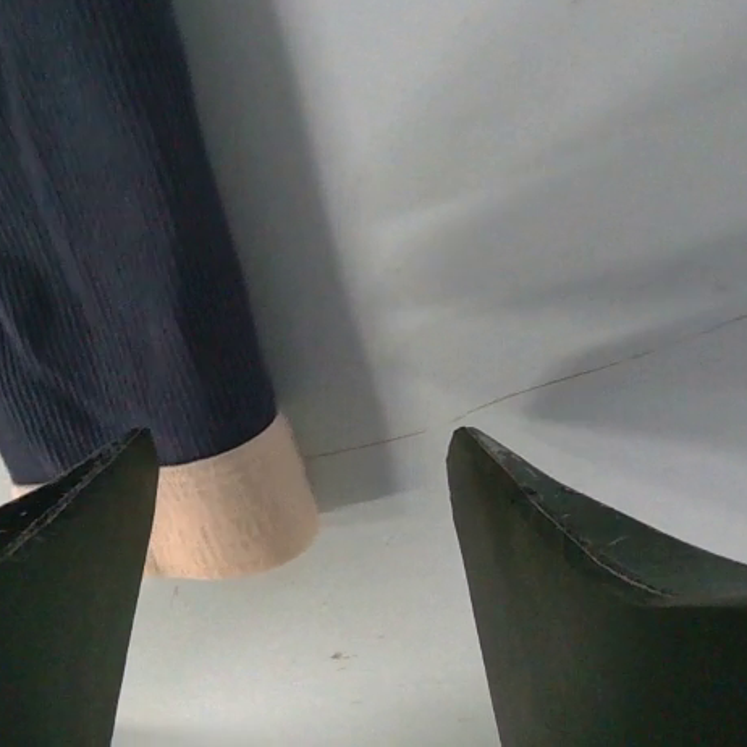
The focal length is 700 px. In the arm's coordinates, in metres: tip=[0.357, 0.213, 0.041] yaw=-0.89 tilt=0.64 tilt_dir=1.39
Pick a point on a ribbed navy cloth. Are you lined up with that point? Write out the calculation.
Ribbed navy cloth: pixel (63, 222)
Going straight down, the gripper lands at: (354, 388)
Offset right in the image ≈ -0.061 m
Offset up in the image ≈ 0.041 m
Image right, in the arm's axes = (cos(yaw), sin(yaw)) = (cos(-0.89), sin(-0.89)) = (0.629, -0.777)
Image up, in the arm's axes = (-sin(yaw), cos(yaw)) = (0.777, 0.629)
Move = offset right × image right + offset up × image up = -0.061 × (0.629, -0.777) + 0.041 × (0.777, 0.629) = (-0.007, 0.073) m
Goal = tip + move = (0.357, 0.213) + (-0.007, 0.073) = (0.350, 0.286) m
Length of the move = √((-0.007)² + 0.073²) = 0.073 m
Lined up (within 0.02 m)? 0.073 ≥ 0.02, so no
